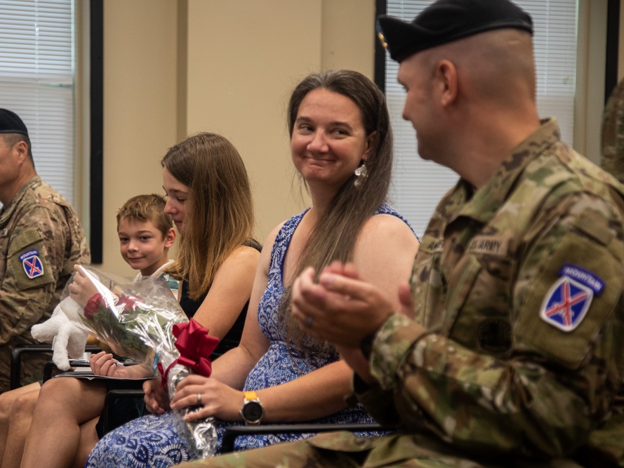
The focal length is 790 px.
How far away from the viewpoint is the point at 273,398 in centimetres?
185

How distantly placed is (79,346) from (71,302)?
2.16 ft

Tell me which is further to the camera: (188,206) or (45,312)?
(45,312)

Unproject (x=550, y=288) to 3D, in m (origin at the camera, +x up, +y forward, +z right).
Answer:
(-0.07, 1.04, 0.31)

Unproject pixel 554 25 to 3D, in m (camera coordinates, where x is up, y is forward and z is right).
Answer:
(1.47, 5.62, 1.71)

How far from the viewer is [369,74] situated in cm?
517

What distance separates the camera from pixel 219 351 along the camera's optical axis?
8.25ft

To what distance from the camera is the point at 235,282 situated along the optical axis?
96.1 inches

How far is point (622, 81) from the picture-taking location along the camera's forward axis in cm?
293

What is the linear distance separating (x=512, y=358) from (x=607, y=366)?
0.40 ft

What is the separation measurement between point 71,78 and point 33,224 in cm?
174

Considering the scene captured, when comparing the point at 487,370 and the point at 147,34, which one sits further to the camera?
the point at 147,34

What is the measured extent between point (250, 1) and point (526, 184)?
3822 mm

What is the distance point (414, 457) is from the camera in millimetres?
1157

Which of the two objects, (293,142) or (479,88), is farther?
(293,142)

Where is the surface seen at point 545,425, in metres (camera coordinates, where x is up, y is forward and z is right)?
(-0.25, 1.03, 0.30)

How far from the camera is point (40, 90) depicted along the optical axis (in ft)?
16.1

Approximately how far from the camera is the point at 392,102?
5.40 m

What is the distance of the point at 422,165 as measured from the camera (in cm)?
547

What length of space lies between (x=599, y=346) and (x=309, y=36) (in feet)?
13.1

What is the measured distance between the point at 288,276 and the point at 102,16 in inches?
129

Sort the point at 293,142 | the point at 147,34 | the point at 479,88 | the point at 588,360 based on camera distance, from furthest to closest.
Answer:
1. the point at 147,34
2. the point at 293,142
3. the point at 479,88
4. the point at 588,360

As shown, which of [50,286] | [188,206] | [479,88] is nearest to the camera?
[479,88]
